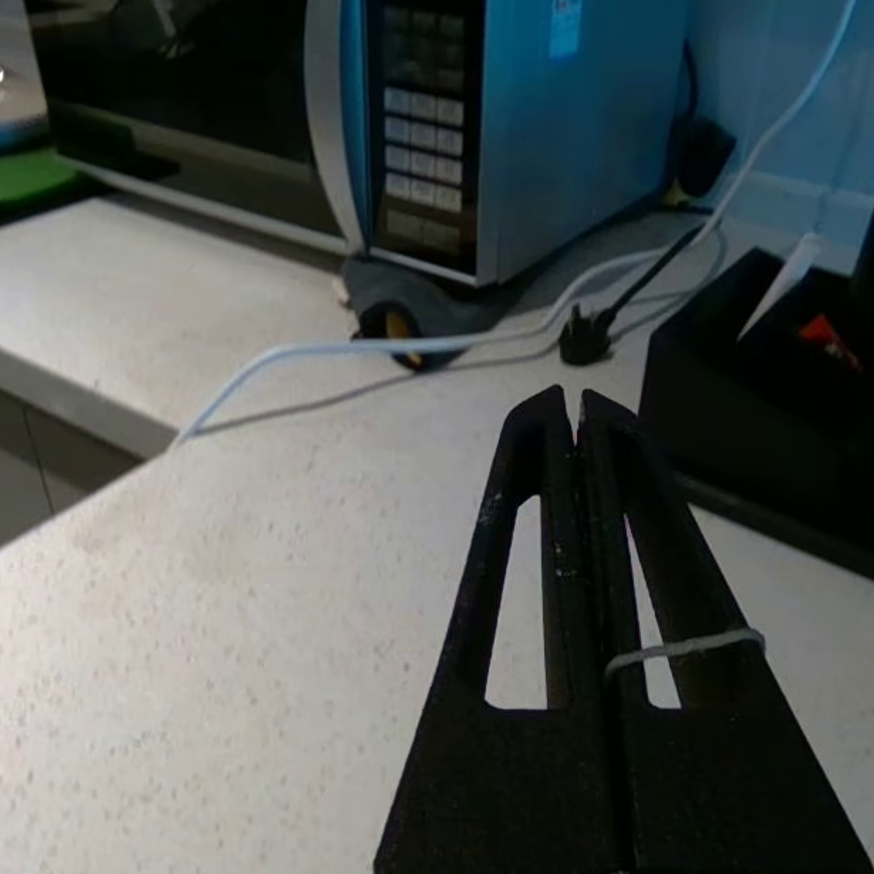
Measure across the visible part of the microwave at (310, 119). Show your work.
Physical size ≈ 57.3 cm
Endpoints: (51, 119), (674, 119)
Size in pixels = 674 − 51 = 623 px
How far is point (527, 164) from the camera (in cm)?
67.0
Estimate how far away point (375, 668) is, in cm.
41.8
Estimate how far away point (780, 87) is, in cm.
83.3
